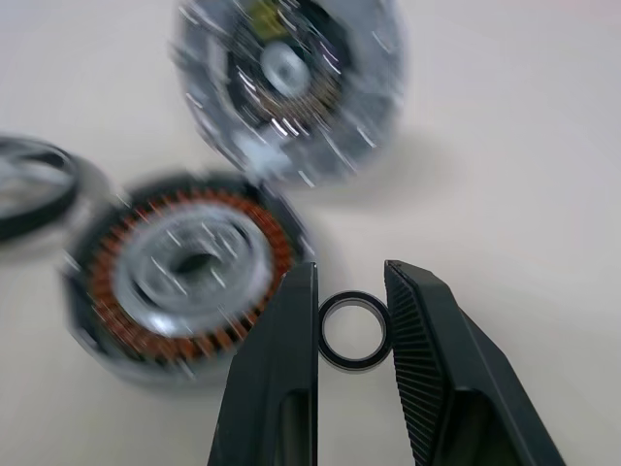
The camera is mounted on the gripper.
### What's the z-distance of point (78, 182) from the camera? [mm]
about 189 millimetres

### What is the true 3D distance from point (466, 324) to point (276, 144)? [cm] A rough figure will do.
about 12 centimetres

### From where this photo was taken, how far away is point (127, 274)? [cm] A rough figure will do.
about 15 centimetres

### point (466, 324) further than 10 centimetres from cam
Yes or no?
no

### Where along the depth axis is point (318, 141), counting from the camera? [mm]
about 157 millimetres

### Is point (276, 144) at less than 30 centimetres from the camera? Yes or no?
yes

